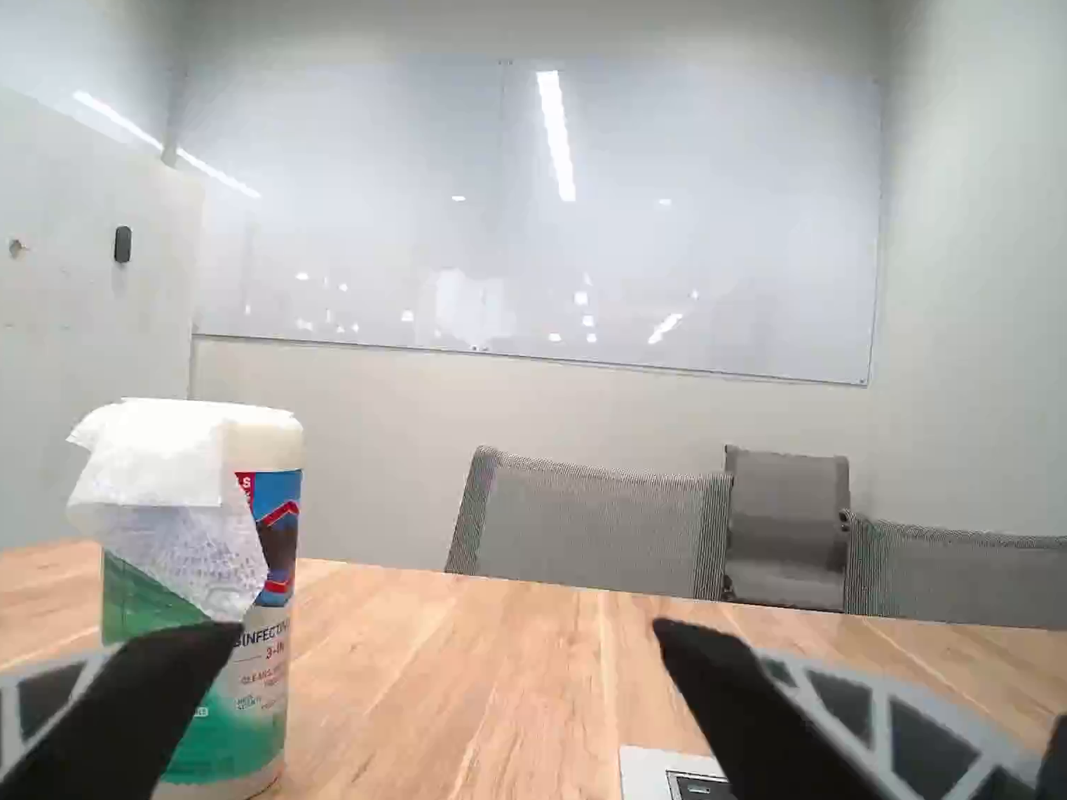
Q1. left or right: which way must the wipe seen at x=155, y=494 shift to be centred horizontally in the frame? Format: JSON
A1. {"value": "right"}

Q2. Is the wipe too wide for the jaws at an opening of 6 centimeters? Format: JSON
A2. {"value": true}

